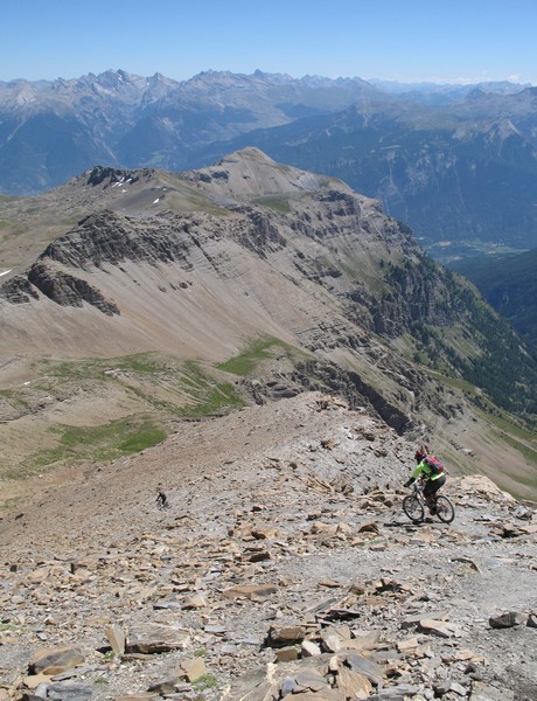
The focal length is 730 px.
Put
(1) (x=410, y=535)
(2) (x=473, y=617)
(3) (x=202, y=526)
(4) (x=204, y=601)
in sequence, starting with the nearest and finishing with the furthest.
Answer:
(2) (x=473, y=617), (4) (x=204, y=601), (1) (x=410, y=535), (3) (x=202, y=526)

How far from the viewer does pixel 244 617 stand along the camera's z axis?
22.1 metres

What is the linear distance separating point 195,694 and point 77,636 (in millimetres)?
6581

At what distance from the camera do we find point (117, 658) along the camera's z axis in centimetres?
1962

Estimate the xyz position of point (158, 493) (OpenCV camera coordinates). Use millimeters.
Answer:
(-6810, 8828, 44781)

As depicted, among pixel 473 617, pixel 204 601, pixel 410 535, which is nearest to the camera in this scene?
pixel 473 617

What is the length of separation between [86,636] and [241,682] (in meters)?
6.65

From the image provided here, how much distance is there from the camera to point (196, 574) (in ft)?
89.4

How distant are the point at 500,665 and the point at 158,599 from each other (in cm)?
1214

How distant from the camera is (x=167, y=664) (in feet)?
62.3

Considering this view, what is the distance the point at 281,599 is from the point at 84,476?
43.5m

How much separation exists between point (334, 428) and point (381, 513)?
1814cm

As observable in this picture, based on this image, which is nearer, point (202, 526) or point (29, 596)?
point (29, 596)

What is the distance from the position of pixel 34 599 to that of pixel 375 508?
16764 mm

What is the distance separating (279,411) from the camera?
60531 millimetres

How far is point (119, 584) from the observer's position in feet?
89.5

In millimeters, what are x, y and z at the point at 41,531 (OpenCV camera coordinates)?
(-14183, 11266, 45312)

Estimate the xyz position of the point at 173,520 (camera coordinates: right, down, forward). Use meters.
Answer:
(-4.99, 8.90, 38.03)

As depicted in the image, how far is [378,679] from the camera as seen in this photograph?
16266 mm

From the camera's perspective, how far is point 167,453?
58156 mm

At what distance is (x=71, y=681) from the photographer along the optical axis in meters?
18.3

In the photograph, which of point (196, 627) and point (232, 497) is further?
point (232, 497)

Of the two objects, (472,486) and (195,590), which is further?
(472,486)
